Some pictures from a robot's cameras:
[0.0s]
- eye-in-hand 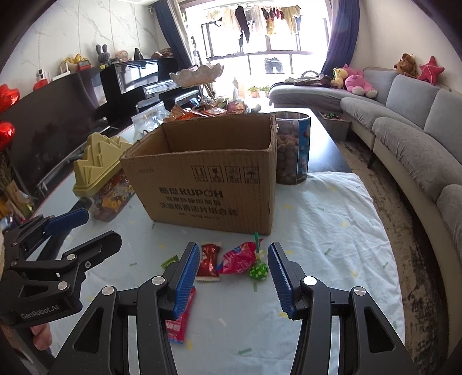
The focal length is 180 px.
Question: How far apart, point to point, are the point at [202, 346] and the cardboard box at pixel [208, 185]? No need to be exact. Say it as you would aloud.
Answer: Eight inches.

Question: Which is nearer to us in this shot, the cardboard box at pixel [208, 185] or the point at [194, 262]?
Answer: The point at [194, 262].

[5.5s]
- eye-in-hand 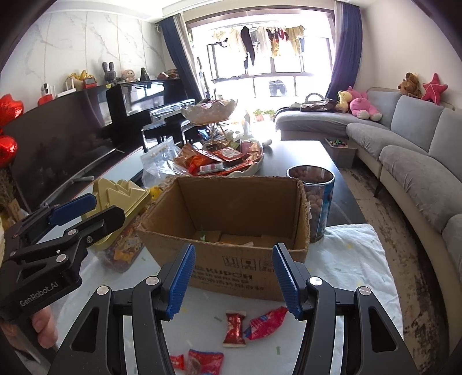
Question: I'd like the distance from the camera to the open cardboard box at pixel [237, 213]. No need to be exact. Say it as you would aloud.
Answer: Fourteen inches.

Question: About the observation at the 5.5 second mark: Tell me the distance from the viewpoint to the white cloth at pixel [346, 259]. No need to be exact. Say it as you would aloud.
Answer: Eleven inches.

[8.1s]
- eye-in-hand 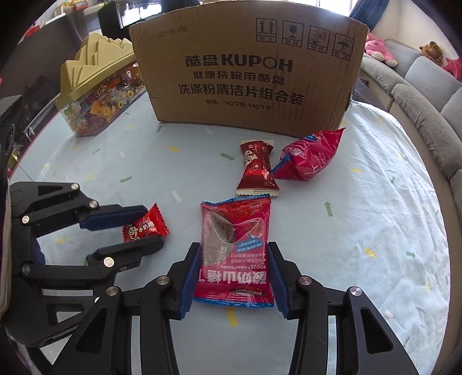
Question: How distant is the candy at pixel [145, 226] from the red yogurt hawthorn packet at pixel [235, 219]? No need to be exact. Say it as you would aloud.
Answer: Three inches.

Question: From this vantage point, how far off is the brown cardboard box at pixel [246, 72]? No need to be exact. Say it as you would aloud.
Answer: Five inches.

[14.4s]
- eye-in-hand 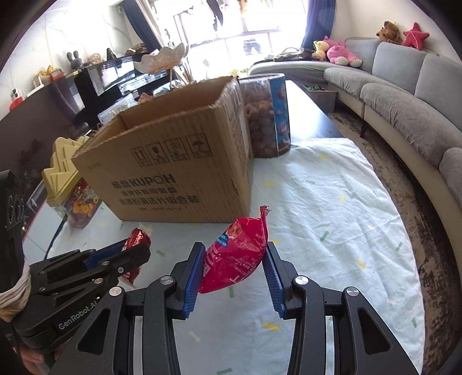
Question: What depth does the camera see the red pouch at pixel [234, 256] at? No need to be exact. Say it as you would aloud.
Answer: Four inches.

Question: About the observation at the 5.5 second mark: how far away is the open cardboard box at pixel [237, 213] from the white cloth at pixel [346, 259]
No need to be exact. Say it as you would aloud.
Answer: Ten inches.

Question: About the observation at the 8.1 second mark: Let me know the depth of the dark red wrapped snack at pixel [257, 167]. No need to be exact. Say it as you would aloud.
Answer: Six inches.

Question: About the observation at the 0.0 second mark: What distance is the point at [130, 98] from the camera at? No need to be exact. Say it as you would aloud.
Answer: Fifty-one inches.

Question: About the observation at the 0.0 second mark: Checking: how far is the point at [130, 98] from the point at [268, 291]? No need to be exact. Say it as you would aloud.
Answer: Seventy-three inches.

